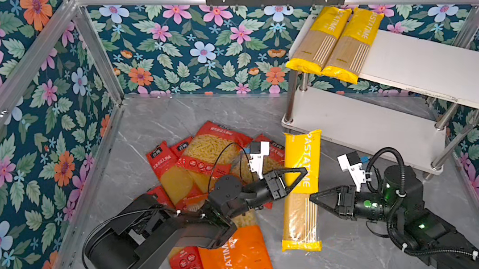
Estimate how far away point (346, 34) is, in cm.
85.3
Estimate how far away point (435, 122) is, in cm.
105.9
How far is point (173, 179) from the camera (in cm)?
99.7
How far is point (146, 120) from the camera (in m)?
1.180
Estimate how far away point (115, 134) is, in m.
1.146
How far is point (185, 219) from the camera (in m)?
0.565
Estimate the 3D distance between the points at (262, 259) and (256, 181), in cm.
22.8
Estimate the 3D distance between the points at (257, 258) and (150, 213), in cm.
39.2
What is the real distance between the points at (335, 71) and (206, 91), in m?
0.603
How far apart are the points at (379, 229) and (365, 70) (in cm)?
44.7
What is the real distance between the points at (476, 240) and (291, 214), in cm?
55.2
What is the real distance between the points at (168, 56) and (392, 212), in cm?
86.2
